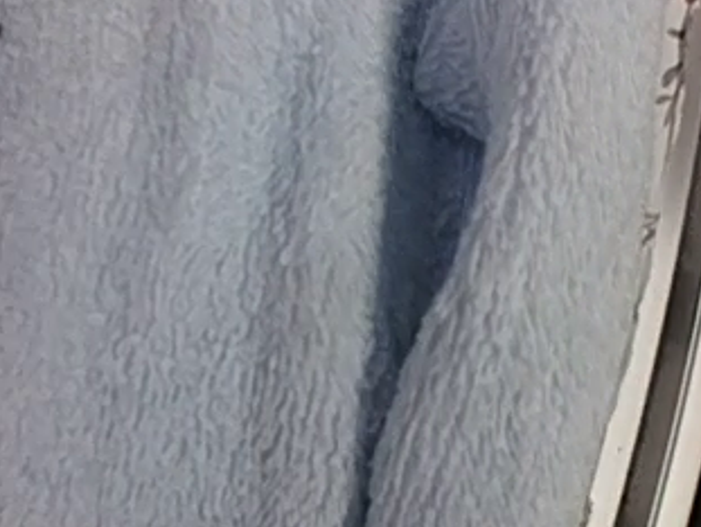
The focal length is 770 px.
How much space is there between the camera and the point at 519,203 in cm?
8.6

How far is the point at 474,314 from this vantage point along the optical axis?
85 millimetres

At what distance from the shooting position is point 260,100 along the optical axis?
0.097 meters

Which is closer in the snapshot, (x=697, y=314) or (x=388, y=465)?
(x=388, y=465)

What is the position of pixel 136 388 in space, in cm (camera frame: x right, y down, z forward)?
(-2.5, 1.5, 8.8)

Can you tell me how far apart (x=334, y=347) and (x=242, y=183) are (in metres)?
0.024

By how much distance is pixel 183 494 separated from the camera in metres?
0.088

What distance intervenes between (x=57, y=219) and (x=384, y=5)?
5.3 cm

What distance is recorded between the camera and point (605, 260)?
90 mm

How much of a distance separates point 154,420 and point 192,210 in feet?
0.083

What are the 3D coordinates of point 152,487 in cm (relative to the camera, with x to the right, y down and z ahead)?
(-2.4, 2.6, 8.7)

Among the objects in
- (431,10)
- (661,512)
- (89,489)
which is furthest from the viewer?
(661,512)

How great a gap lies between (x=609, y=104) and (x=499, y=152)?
0.053 feet

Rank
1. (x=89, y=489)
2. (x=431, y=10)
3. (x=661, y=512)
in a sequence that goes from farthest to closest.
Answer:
(x=661, y=512)
(x=431, y=10)
(x=89, y=489)

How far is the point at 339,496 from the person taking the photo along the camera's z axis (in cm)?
9.2

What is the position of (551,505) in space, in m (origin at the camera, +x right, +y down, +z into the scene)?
(0.023, 0.029, 0.085)

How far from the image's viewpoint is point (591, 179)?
0.293ft

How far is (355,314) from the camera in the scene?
0.320 feet

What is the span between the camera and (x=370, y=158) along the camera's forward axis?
0.100 meters

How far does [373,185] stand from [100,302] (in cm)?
3.8

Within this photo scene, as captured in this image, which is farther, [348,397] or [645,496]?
[645,496]

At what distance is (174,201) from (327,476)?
0.126 ft
